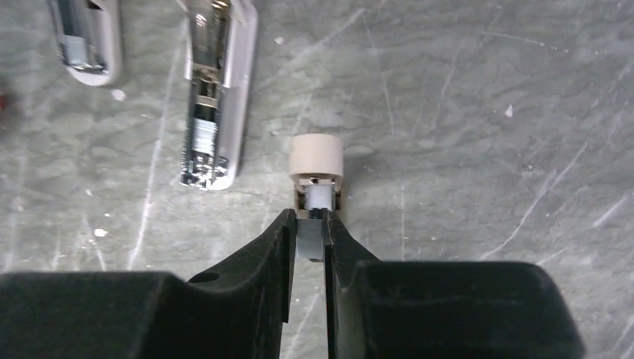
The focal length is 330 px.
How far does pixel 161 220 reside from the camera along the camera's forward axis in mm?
212

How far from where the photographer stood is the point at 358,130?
0.189 metres

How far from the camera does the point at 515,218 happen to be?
20.6 centimetres

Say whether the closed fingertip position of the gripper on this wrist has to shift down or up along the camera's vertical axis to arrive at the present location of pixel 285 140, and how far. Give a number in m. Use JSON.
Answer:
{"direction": "up", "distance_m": 0.040}

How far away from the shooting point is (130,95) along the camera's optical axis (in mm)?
185

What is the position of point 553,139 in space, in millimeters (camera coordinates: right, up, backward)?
(135, 23, -189)

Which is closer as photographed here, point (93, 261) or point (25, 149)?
point (25, 149)

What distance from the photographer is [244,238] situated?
21.5cm

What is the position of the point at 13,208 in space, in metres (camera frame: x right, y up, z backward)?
(-0.203, -0.020, -0.211)

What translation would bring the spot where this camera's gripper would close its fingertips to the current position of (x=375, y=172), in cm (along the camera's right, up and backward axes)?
(3.8, 2.2, -4.8)

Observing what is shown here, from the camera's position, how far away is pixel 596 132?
187mm

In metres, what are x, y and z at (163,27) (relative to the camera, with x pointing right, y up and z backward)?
(-0.086, 0.081, -0.173)

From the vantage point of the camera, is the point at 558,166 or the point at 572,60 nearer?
the point at 572,60

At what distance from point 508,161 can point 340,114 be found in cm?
10.5

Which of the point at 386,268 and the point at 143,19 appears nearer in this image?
the point at 386,268

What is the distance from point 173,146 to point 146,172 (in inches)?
1.02

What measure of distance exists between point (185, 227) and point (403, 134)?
5.95 inches

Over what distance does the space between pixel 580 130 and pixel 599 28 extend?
0.177 ft

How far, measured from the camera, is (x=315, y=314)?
23.4 cm

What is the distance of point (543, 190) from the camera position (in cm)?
19.9

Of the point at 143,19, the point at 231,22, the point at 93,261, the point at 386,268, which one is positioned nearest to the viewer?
the point at 386,268

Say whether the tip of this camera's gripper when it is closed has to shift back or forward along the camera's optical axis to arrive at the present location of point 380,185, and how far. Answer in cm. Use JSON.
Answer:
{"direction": "forward", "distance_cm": 5.1}

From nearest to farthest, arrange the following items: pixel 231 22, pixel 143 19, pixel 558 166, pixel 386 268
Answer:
pixel 386 268 → pixel 231 22 → pixel 143 19 → pixel 558 166

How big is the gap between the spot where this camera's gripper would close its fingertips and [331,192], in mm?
15

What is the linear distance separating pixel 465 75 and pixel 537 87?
0.042m

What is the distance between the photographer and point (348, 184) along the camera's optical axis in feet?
0.657

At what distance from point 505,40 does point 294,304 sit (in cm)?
21.1
